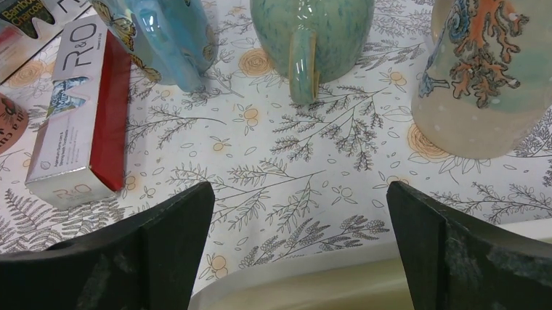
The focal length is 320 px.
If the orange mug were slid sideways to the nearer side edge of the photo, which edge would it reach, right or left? Left.
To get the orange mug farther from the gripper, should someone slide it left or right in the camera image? Left.
